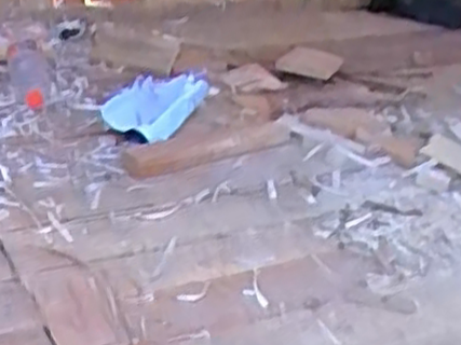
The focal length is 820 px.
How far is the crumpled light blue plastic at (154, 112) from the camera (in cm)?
132.3
